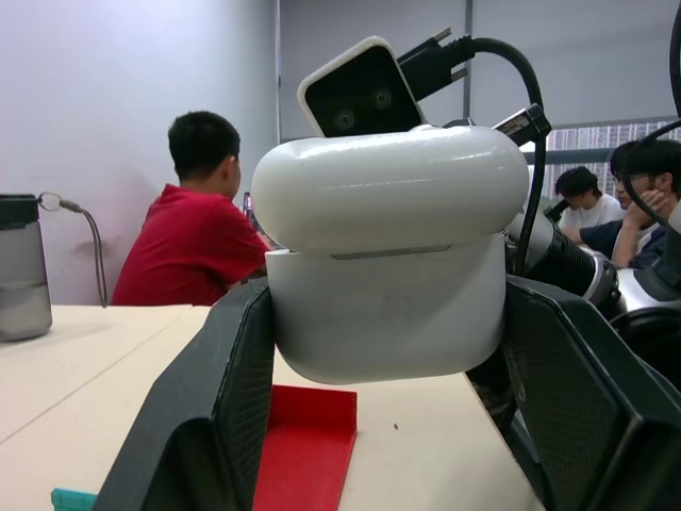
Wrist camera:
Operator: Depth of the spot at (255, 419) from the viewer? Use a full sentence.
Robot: Measured from the camera, the spot at (255, 419) is 3.0 inches away.
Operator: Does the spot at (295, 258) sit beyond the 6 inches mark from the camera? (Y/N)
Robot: N.
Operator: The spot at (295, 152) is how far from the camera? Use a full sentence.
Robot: The estimated depth of the spot at (295, 152) from the camera is 3.1 inches.
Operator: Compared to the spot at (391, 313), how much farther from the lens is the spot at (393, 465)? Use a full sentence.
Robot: Subtracting the depth of the spot at (391, 313) from that of the spot at (393, 465) gives 8.0 inches.
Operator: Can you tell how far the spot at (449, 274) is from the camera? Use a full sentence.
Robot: The spot at (449, 274) lies at roughly 3.4 inches from the camera.
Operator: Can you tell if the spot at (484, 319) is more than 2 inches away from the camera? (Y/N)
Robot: Y.
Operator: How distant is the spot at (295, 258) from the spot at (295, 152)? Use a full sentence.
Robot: Measured in 3D, the distance from the spot at (295, 152) to the spot at (295, 258) is 0.9 inches.
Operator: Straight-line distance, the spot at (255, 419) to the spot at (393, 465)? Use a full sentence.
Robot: The actual distance between the spot at (255, 419) and the spot at (393, 465) is close to 9.9 inches.
